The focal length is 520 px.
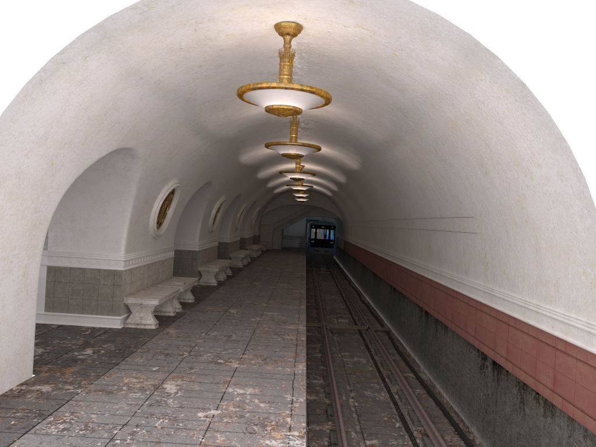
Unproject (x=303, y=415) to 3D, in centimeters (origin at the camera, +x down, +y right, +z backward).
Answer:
(195, 6, -524)

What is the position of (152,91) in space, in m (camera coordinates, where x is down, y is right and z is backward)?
(-1.59, -1.76, -6.23)

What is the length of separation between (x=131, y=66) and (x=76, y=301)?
192 inches

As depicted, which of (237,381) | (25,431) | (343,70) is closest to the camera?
(25,431)

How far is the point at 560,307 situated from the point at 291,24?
3.91 metres

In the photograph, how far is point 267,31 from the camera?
5.58 m

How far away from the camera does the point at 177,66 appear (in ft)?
19.5

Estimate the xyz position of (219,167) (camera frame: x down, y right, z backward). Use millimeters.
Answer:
(-1389, -1936, -12764)

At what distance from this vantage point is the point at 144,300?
8.73 metres

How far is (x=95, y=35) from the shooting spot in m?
4.44

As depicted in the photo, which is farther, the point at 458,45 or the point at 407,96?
the point at 407,96

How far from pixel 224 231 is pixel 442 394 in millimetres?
13026

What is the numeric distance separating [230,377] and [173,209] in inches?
209

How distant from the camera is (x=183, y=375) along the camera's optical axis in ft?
20.7

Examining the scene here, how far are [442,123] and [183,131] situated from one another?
4.15 m

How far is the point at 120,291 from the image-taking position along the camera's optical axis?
341 inches

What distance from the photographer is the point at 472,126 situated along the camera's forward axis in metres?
5.76

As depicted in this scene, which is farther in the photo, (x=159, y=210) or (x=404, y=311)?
(x=404, y=311)

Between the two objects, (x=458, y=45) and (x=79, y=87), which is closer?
(x=458, y=45)

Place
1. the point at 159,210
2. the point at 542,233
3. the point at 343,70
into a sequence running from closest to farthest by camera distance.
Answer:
the point at 542,233, the point at 343,70, the point at 159,210

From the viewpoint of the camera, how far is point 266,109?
17.6 feet

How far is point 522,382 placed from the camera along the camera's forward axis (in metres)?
6.10

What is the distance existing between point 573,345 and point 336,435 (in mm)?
3531
